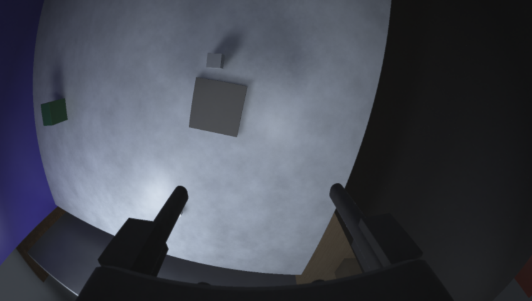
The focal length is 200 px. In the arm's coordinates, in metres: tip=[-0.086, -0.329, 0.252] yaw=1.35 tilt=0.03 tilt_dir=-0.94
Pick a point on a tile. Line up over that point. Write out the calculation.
Tile: at (217, 106)
Spot straight below the gripper: (260, 124)
Gap right in the image ≈ -0.072 m
Gap up in the image ≈ 0.032 m
Image right, in the arm's axes = (cos(yaw), sin(yaw)) = (cos(1.35), sin(1.35)) = (0.219, 0.976)
Image up, in the arm's axes = (-sin(yaw), cos(yaw)) = (-0.976, 0.219)
Move = gap right × image right + gap up × image up = -0.072 × (0.219, 0.976) + 0.032 × (-0.976, 0.219) = (-0.047, -0.063) m
Goal = tip + move = (-0.086, -0.329) + (-0.047, -0.063) = (-0.133, -0.392) m
Distance to move = √((-0.047)² + (-0.063)²) = 0.079 m
Lined up already (within 0.02 m)? 0.079 ≥ 0.02, so no
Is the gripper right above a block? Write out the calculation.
Block: at (215, 61)
Spot straight below the gripper: (260, 124)
Gap right in the image ≈ -0.069 m
Gap up in the image ≈ 0.107 m
Image right, in the arm's axes = (cos(yaw), sin(yaw)) = (cos(1.35), sin(1.35)) = (0.219, 0.976)
Image up, in the arm's axes = (-sin(yaw), cos(yaw)) = (-0.976, 0.219)
Move = gap right × image right + gap up × image up = -0.069 × (0.219, 0.976) + 0.107 × (-0.976, 0.219) = (-0.120, -0.044) m
Goal = tip + move = (-0.086, -0.329) + (-0.120, -0.044) = (-0.206, -0.373) m
Distance to move = √((-0.120)² + (-0.044)²) = 0.128 m
Lined up (within 0.02 m)? 0.128 ≥ 0.02, so no
